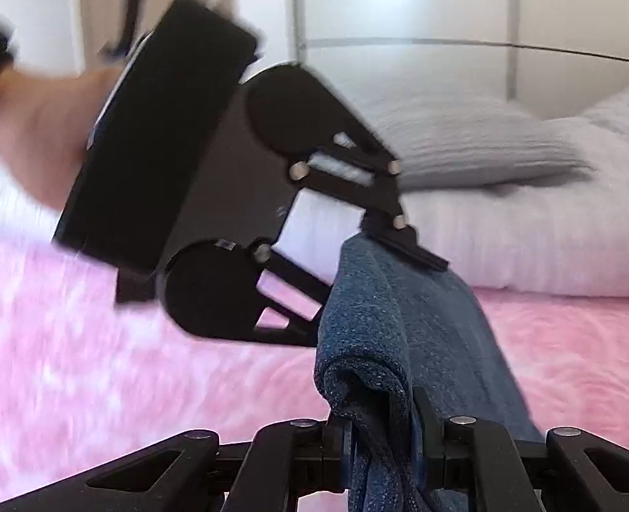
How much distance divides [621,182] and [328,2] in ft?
5.151

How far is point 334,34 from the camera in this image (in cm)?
182.8

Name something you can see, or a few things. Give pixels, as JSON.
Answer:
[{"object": "garment", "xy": [381, 328]}]

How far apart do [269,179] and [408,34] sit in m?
1.832

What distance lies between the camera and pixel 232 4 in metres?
1.830

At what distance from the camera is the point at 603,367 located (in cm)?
40.9

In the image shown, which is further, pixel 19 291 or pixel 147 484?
pixel 19 291

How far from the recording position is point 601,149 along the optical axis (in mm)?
687

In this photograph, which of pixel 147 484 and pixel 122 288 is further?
pixel 122 288

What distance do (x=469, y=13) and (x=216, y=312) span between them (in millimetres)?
1860

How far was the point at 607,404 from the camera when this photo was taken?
1.197 ft

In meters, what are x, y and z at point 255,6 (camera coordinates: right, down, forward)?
(-0.269, -1.045, 1.820)

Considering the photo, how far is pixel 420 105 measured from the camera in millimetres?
664

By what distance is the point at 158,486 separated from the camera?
68 mm

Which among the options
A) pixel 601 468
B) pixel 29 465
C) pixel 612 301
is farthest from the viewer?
pixel 612 301

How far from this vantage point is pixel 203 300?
0.581 ft

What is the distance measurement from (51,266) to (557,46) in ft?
5.992

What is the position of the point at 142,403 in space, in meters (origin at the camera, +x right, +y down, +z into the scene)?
(-0.173, 0.141, 0.439)
